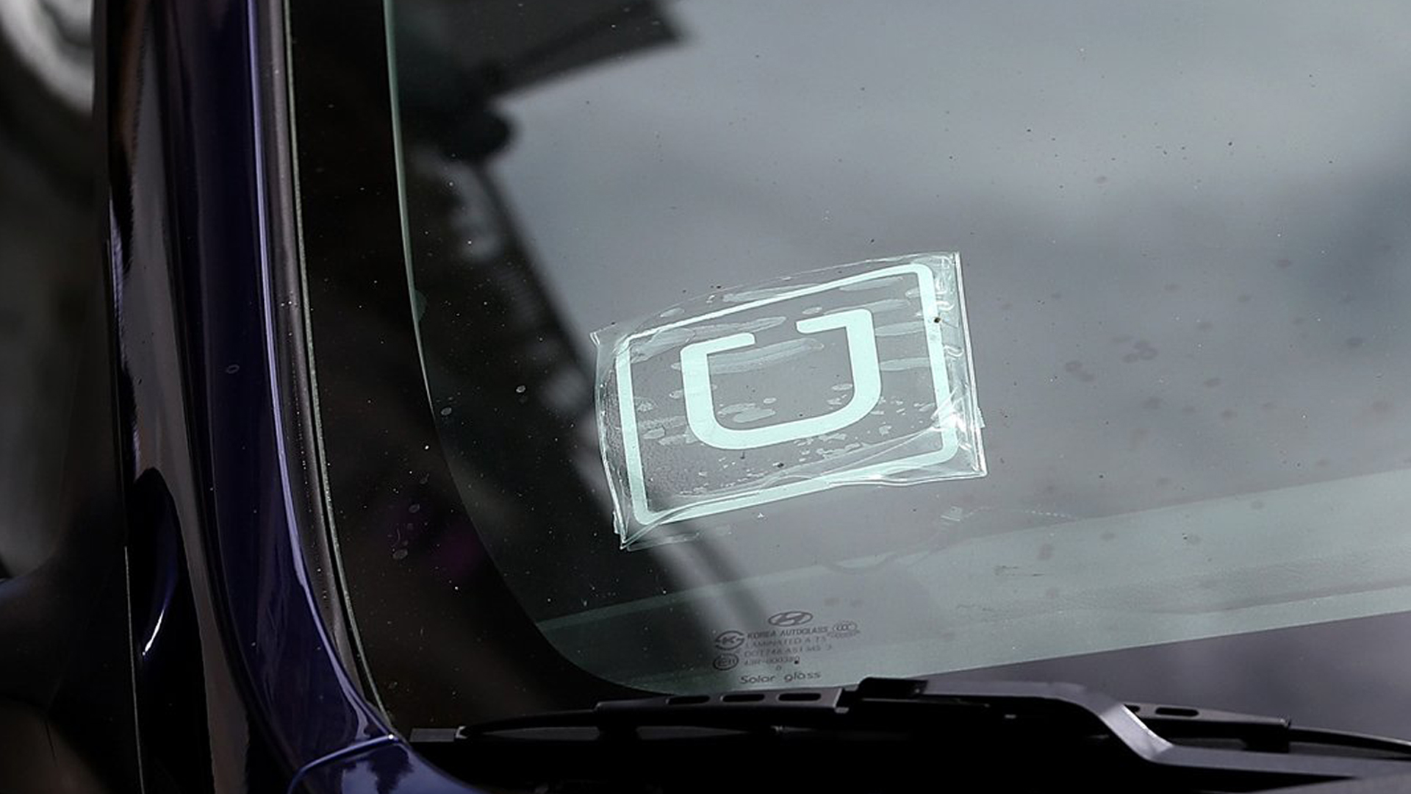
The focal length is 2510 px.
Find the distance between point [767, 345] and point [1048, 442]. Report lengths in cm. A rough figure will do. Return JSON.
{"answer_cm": 10}
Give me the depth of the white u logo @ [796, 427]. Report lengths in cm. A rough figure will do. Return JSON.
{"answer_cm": 85}
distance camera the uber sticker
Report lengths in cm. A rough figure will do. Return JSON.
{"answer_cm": 85}
